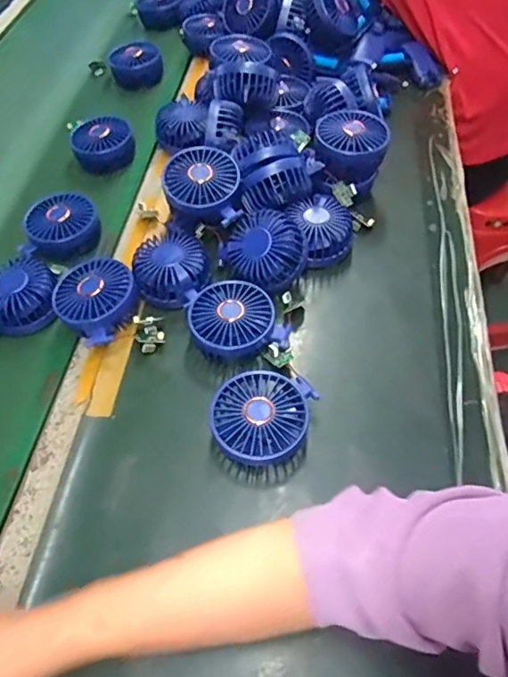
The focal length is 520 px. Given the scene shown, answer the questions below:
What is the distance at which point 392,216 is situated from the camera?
64.8cm

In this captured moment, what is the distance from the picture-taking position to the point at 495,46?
78.5 cm

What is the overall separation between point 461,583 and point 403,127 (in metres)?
0.647

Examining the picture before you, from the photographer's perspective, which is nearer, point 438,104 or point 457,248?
point 457,248

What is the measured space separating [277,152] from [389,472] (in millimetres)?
378

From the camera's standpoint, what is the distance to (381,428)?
505 millimetres

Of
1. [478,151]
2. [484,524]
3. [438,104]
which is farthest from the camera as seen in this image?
[478,151]

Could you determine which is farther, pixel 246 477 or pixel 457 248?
pixel 457 248

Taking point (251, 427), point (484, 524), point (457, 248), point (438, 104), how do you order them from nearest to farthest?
point (484, 524) < point (251, 427) < point (457, 248) < point (438, 104)

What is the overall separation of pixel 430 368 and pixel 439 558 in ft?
0.912

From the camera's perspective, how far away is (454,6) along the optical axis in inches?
29.71

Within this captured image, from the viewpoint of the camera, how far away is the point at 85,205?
63.2cm

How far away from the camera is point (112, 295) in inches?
21.14

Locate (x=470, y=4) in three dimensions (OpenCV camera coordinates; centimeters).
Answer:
(31.3, -48.5, 74.9)

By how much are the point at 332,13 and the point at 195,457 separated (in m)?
0.655

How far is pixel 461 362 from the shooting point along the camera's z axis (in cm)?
52.6

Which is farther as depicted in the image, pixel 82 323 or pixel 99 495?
pixel 82 323

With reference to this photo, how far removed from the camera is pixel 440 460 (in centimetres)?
47.5

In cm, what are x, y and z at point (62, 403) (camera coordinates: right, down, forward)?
(-19.0, 6.5, 51.5)

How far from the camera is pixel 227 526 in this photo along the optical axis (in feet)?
1.465

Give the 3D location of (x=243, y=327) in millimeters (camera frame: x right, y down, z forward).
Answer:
(-10, -11, 521)

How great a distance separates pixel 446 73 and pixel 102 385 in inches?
27.43

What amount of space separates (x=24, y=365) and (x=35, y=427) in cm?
7.9
